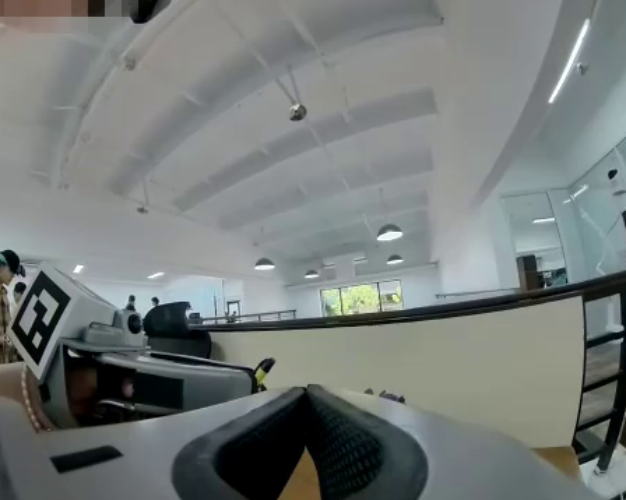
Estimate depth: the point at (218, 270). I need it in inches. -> 202.0 inches
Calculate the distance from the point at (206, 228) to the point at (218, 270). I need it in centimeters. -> 112.1 centimeters
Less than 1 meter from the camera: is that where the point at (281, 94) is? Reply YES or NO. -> NO
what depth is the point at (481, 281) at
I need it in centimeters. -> 300.8 centimeters
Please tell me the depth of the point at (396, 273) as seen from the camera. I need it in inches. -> 220.5 inches
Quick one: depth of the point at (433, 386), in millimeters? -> 521 millimeters
